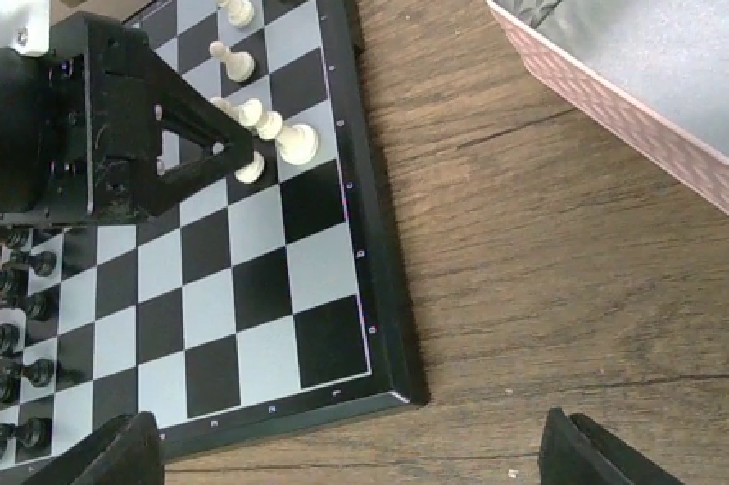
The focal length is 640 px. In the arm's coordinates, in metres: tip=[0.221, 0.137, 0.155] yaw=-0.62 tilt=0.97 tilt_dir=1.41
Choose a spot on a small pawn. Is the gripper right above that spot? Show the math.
Small pawn: at (238, 63)
Spot straight below the gripper: (590, 473)
Error right in the image: about -0.139 m
Error up in the image: about 0.197 m
Image right, in the arm's axes = (cos(yaw), sin(yaw)) = (cos(-0.62), sin(-0.62)) = (0.814, -0.581)
Image up, in the arm's axes = (-sin(yaw), cos(yaw)) = (0.581, 0.814)
Move = error right * image right + error up * image up = -0.139 * (0.814, -0.581) + 0.197 * (0.581, 0.814) = (0.001, 0.241) m
Goal = tip + move = (0.221, 0.137) + (0.001, 0.241) = (0.222, 0.378) m
Length of the move = sqrt(0.001^2 + 0.241^2) = 0.241 m
Lined up (within 0.02 m)? 0.241 >= 0.02, so no
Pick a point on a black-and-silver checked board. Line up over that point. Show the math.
Black-and-silver checked board: at (246, 317)
Spot straight below the gripper: (590, 473)
Error right in the image: about -0.134 m
Error up in the image: about 0.065 m
Image right, in the arm's axes = (cos(yaw), sin(yaw)) = (cos(-0.62), sin(-0.62)) = (0.814, -0.581)
Image up, in the arm's axes = (-sin(yaw), cos(yaw)) = (0.581, 0.814)
Move = error right * image right + error up * image up = -0.134 * (0.814, -0.581) + 0.065 * (0.581, 0.814) = (-0.071, 0.131) m
Goal = tip + move = (0.221, 0.137) + (-0.071, 0.131) = (0.150, 0.268) m
Length of the move = sqrt((-0.071)^2 + 0.131^2) = 0.149 m
Lined up before the move (within 0.02 m)? 0.149 >= 0.02, so no
